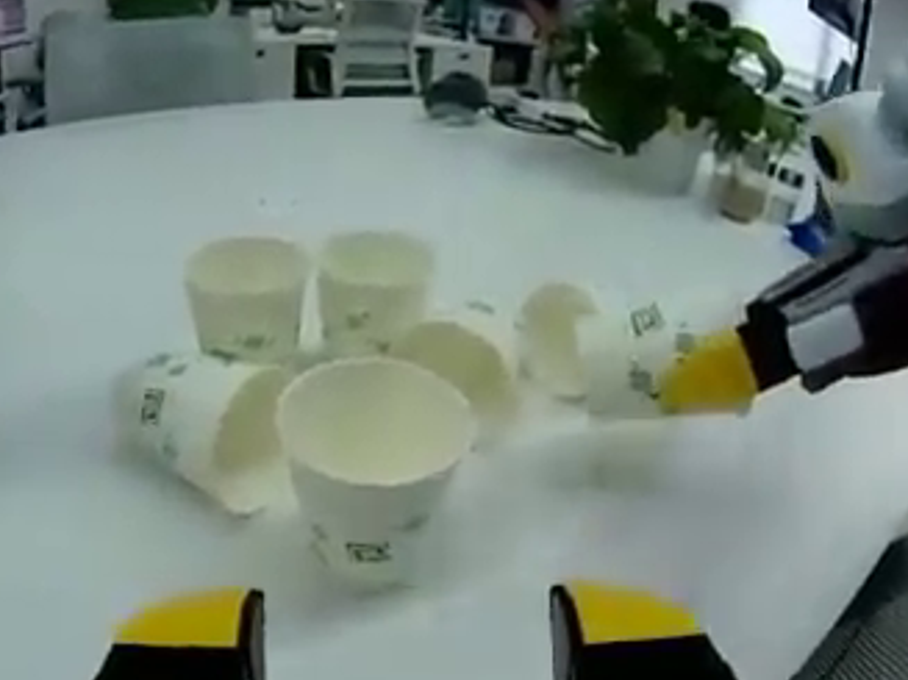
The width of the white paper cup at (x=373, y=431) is 6.9 centimeters.
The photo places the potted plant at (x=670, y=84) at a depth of 72.9 centimeters.
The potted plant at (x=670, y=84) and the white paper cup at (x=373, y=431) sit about 73.0 centimeters from each other.
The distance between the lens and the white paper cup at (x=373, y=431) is 24.7 centimeters.
